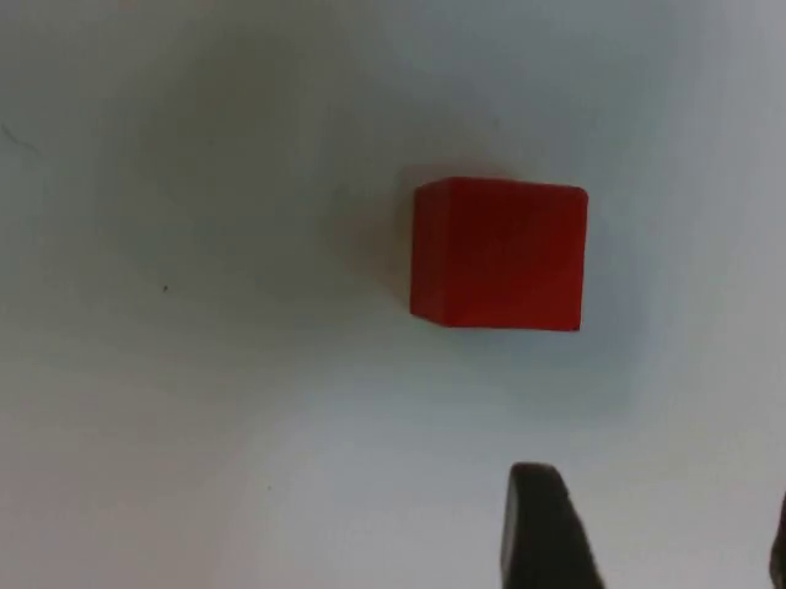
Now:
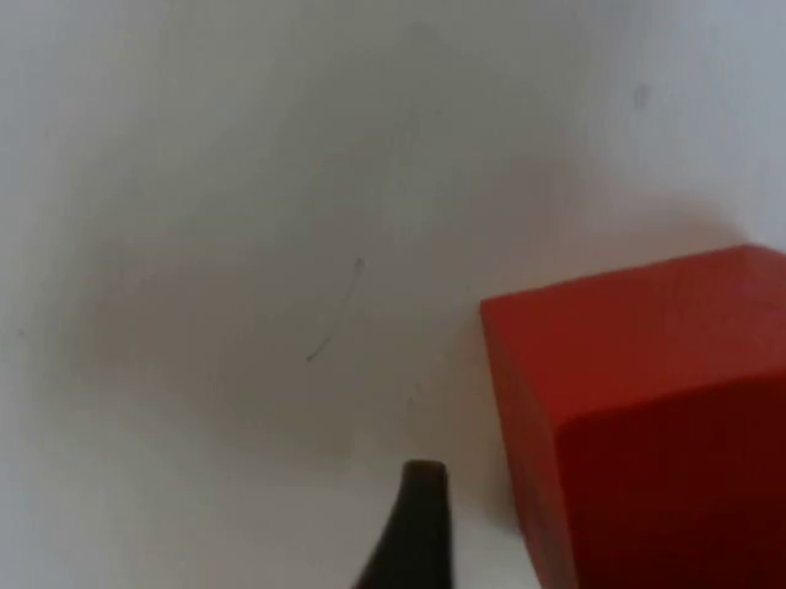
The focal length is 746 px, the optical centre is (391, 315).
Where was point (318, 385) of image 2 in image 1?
[337, 211]
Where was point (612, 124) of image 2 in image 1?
[492, 130]
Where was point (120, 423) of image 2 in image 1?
[238, 202]
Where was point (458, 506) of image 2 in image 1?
[387, 291]
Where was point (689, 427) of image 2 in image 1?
[503, 202]
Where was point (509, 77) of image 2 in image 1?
[455, 97]
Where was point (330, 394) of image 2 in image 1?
[342, 217]
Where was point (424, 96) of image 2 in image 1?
[418, 94]
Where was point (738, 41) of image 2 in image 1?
[548, 112]
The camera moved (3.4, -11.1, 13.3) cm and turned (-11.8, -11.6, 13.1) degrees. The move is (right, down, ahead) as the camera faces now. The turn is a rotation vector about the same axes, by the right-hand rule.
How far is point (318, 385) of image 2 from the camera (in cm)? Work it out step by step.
In image 1: (337, 211)
Lens distortion: small
Without the rotation = (337, 211) rotated by (11.8, 11.6, -13.1) degrees = (447, 46)
Parallax in y = 46 − 385 = -339 px
Pixels from centre = 46 − 315 = -269 px
Depth = (focal length × move down − pixels from centre × move ahead) / parallax = (746 × (-11.1) − (-269) × 13.3) / (-339) = (-8280.6 − (-3577.7)) / (-339) = -4702.9 / (-339) = 13.9 cm
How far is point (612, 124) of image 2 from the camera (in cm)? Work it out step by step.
In image 1: (492, 130)
Lens distortion: small
Without the rotation = (492, 130) rotated by (11.8, 11.6, -13.1) degrees = (596, -97)
Parallax in y = -97 − 124 = -221 px
Pixels from centre = -97 − 315 = -412 px
Depth = (focal length × move down − pixels from centre × move ahead) / parallax = (746 × (-11.1) − (-412) × 13.3) / (-221) = (-8280.6 − (-5479.6)) / (-221) = -2801 / (-221) = 12.7 cm
